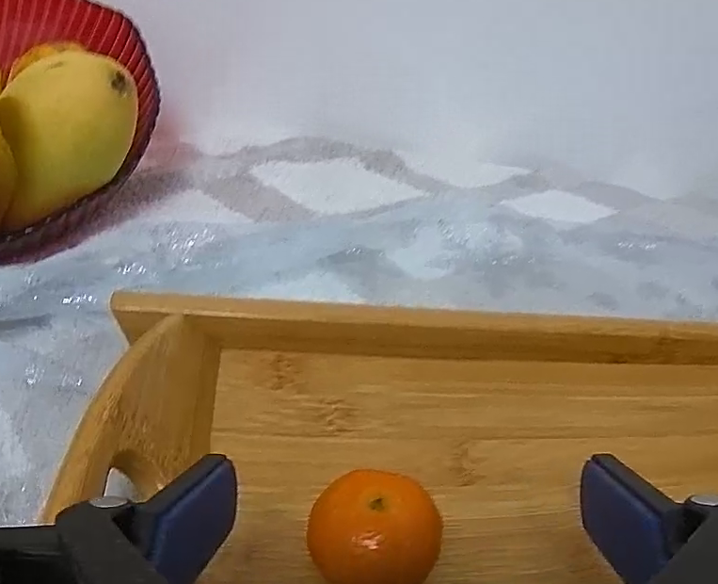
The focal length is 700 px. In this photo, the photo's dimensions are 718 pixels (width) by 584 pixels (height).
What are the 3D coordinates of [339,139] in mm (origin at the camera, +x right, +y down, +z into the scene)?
(-16, -120, 546)

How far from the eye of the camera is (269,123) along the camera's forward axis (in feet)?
1.760

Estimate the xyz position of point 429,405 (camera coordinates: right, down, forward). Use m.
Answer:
(0.026, 0.042, 0.255)

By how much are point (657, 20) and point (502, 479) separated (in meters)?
0.444

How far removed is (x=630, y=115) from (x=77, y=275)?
0.465 metres

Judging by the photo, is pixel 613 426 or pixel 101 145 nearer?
pixel 613 426

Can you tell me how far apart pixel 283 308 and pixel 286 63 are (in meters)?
0.302

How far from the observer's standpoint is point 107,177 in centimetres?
35.0

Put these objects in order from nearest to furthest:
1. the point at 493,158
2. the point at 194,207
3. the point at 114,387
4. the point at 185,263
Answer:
the point at 114,387, the point at 185,263, the point at 194,207, the point at 493,158

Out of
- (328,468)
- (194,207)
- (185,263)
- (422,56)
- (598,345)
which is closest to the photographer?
(328,468)

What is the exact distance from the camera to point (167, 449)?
0.676 ft

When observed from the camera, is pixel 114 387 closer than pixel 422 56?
Yes

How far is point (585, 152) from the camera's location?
570 millimetres

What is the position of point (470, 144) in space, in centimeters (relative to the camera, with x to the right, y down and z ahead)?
(9.1, -12.1, 56.1)

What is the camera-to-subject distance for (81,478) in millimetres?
168

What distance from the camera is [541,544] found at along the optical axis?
0.206 meters

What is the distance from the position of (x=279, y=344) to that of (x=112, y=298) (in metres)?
0.067

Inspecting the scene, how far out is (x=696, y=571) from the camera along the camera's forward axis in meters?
0.075

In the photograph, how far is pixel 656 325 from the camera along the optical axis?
0.289m

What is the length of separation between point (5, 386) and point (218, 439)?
0.088 meters

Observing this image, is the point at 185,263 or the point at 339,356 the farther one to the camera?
the point at 185,263

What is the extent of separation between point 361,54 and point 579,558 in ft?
1.355

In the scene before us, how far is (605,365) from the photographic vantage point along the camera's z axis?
285 mm
